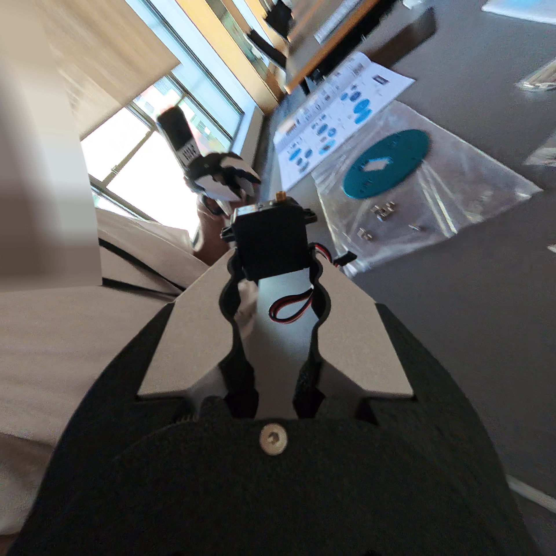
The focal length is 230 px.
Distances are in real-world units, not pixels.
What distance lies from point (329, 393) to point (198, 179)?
1.327ft

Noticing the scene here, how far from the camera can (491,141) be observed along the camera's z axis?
23.6cm

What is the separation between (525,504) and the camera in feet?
0.397

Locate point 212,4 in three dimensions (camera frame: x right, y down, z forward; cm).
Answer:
(-103.4, -430.7, 367.7)

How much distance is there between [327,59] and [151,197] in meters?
1.909

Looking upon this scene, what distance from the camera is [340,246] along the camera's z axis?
1.026ft

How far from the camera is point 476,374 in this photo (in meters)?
0.159

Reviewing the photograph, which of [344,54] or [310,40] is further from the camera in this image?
[310,40]

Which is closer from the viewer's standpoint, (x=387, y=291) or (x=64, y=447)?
(x=64, y=447)

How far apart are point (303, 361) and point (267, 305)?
4.66 inches

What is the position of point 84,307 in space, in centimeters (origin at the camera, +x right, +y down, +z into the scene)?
(-27.0, 4.2, 32.6)

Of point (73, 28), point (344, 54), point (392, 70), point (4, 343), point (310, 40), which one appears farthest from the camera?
point (73, 28)

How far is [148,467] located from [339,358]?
5.2 centimetres

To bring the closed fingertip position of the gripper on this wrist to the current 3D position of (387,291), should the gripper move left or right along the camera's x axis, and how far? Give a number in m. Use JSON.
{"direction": "right", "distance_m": 0.110}

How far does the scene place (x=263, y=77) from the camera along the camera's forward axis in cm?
419.7

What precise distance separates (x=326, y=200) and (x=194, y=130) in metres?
3.645

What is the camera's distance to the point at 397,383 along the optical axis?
0.064 meters

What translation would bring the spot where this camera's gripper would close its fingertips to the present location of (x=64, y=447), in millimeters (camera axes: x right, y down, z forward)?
(-47, 53, -100)

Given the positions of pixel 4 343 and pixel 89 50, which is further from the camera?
pixel 89 50

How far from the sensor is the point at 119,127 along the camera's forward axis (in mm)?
2242

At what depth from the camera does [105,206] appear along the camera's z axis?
1.883 metres

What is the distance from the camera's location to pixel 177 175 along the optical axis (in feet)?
8.595

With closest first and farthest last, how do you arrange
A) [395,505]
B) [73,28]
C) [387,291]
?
[395,505], [387,291], [73,28]

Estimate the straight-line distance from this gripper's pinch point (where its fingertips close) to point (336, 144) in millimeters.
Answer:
415

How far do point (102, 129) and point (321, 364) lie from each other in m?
2.908

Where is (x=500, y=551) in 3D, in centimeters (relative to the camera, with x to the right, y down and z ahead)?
(3.5, 4.3, 3.6)

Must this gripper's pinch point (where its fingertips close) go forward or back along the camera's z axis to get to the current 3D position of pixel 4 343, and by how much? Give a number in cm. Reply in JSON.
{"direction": "forward", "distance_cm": 10.8}
